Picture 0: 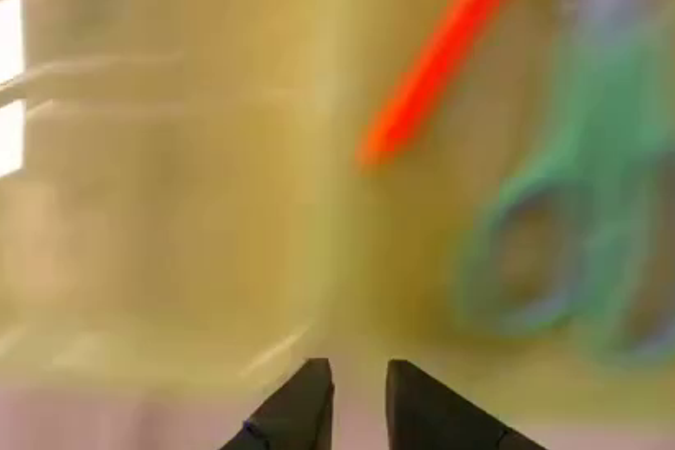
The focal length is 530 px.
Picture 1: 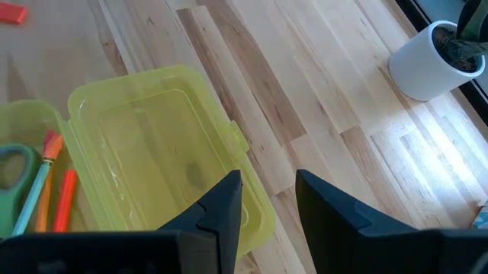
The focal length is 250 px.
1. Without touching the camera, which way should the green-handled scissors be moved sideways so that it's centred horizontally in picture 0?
left
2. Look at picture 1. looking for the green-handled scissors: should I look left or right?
left
